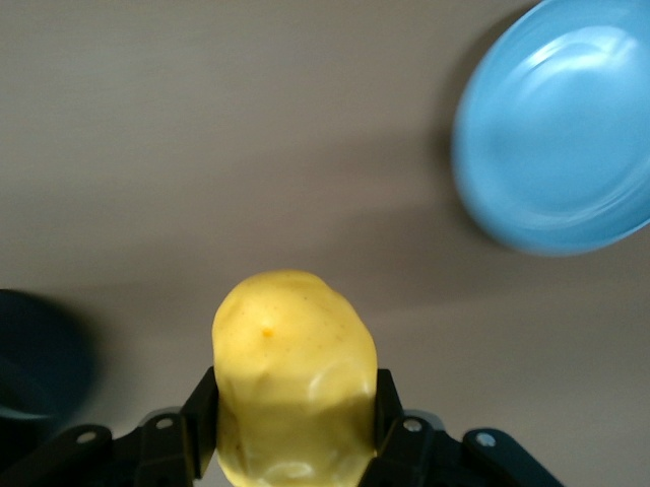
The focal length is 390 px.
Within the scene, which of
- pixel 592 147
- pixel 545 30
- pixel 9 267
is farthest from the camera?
pixel 9 267

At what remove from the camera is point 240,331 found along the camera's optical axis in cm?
13.1

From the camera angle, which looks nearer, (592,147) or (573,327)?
(592,147)

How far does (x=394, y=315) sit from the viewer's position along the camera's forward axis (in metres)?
0.372

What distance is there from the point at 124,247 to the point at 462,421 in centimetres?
37.9

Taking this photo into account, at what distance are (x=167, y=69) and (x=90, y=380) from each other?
0.957ft

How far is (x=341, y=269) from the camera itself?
357 mm

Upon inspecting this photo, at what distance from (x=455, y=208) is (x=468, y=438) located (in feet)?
0.845

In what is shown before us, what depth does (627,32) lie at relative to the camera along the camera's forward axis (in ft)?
0.945

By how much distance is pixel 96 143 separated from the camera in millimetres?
320

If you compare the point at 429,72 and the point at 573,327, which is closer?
the point at 429,72

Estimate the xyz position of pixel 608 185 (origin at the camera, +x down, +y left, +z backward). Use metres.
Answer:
(-0.050, -0.235, -0.325)

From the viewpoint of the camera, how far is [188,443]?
11.4cm

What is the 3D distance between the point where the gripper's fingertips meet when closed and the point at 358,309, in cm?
21.0

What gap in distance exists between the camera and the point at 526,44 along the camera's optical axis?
286mm

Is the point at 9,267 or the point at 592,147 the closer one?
the point at 592,147

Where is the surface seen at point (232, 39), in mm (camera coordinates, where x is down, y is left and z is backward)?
(-156, 72, -296)

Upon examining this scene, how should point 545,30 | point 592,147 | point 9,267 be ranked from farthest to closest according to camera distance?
1. point 9,267
2. point 592,147
3. point 545,30

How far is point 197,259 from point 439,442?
28.9 centimetres

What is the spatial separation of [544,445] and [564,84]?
0.369 m

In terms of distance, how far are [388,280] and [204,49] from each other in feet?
0.801

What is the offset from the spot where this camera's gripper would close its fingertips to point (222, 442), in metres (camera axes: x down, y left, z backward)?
(0.006, 0.024, 0.033)

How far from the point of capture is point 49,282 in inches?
14.20

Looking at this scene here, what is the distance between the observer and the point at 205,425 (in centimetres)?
12.8

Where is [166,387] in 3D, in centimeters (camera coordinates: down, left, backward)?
(14.5, 16.5, -39.9)

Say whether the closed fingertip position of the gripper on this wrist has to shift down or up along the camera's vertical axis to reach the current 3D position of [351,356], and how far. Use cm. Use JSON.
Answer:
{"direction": "up", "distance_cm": 2.3}

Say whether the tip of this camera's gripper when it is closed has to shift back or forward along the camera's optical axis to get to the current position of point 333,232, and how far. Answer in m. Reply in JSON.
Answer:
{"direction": "forward", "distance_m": 0.182}
